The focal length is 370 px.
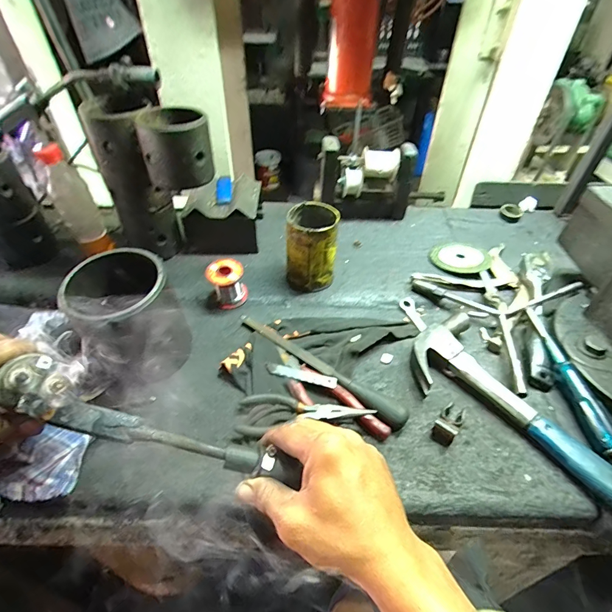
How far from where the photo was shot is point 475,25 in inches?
35.23

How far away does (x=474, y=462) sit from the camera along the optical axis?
0.392m

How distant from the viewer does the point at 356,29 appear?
2.502ft

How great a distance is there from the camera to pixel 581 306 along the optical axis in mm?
520

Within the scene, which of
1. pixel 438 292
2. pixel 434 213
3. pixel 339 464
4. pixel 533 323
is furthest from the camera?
pixel 434 213

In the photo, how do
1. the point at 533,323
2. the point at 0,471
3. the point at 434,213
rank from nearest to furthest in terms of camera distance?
1. the point at 0,471
2. the point at 533,323
3. the point at 434,213

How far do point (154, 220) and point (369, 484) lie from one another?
0.496m

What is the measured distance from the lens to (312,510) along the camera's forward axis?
248mm

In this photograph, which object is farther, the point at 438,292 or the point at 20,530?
the point at 438,292

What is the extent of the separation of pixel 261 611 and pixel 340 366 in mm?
842

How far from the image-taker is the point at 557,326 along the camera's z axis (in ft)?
1.626

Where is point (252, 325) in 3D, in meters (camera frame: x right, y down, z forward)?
(-0.076, 0.027, 0.526)

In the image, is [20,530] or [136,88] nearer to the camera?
[20,530]

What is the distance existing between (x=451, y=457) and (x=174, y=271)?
0.487 m

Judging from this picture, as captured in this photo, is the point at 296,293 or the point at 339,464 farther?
the point at 296,293

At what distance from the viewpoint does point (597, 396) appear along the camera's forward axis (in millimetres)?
416

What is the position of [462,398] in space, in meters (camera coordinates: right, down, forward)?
(0.189, 0.113, 0.449)

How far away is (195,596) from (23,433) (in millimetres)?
879

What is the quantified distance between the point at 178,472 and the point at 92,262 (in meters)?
0.254

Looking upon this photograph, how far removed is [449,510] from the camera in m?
0.363

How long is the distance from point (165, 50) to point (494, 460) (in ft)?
2.731

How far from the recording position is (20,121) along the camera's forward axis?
1.863 ft

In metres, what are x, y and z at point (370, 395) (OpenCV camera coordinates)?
(0.075, 0.104, 0.431)
